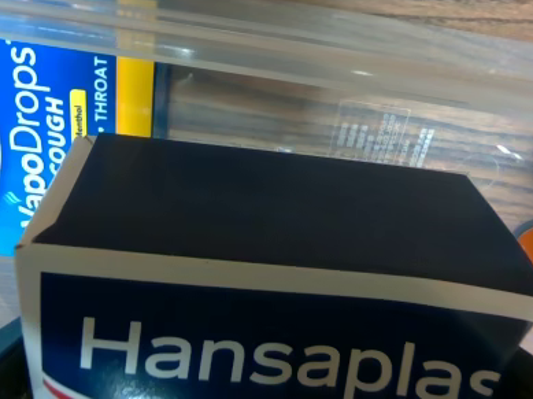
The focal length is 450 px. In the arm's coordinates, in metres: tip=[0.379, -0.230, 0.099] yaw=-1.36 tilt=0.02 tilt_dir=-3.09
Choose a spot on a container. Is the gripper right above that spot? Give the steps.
Container: at (302, 78)
Where the gripper would land: (252, 120)
Gap right in the image ≈ 0.020 m
Gap up in the image ≈ 0.018 m
Image right, in the arm's axes = (cos(yaw), sin(yaw)) = (cos(-1.36), sin(-1.36)) = (0.209, -0.978)
Image up, in the arm's axes = (-sin(yaw), cos(yaw)) = (0.978, 0.209)
Move = gap right × image right + gap up × image up = 0.020 × (0.209, -0.978) + 0.018 × (0.978, 0.209) = (0.022, -0.016) m
Goal = tip + move = (0.379, -0.230) + (0.022, -0.016) = (0.401, -0.246) m
Distance to move = √(0.022² + (-0.016)²) = 0.027 m
Lined up (within 0.02 m)? 0.027 ≥ 0.02, so no
